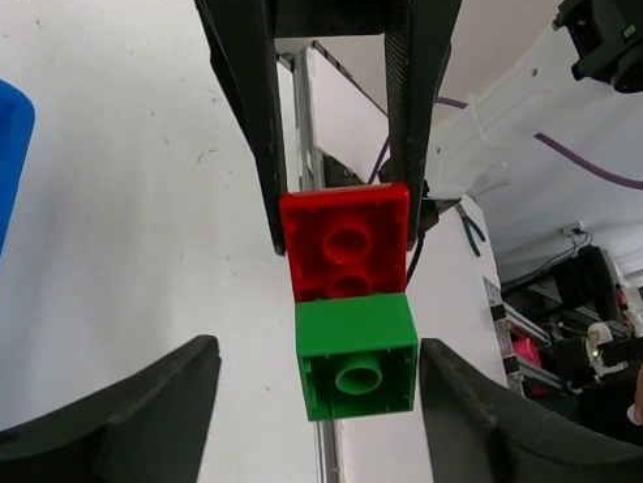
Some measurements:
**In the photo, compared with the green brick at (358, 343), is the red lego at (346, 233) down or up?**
up

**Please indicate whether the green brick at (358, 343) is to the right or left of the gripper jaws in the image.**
right

